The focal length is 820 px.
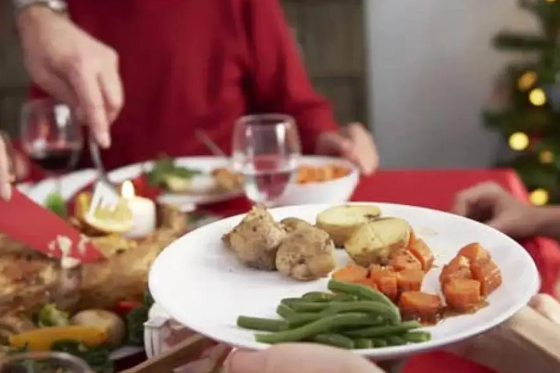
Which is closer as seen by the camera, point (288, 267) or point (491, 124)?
point (288, 267)

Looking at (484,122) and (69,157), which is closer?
(69,157)

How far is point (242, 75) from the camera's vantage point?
6.83ft

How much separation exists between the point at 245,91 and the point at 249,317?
4.91ft

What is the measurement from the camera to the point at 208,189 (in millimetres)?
1402

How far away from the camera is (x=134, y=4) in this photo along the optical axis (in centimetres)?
205

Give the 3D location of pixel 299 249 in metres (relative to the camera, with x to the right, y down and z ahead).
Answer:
(0.02, 0.06, 0.73)

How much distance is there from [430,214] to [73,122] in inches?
29.9

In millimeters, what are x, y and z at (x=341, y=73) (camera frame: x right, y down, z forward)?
(256, -468, 3385)

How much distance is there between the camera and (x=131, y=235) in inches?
42.3

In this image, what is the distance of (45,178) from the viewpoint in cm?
158

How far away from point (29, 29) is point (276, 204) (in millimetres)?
502

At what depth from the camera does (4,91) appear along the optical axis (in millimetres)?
3400

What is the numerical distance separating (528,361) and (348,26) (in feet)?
8.69

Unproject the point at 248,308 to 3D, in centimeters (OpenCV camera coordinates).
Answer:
(-3, 10, 68)

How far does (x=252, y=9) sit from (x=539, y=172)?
1.28 metres

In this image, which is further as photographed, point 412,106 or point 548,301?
point 412,106

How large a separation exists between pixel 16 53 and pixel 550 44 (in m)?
2.09

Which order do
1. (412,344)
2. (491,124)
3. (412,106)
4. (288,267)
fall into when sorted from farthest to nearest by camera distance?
(412,106) > (491,124) > (288,267) > (412,344)

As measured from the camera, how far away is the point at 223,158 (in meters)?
1.59

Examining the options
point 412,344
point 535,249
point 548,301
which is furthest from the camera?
point 535,249

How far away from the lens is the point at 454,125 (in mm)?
3608

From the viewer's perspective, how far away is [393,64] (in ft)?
11.7
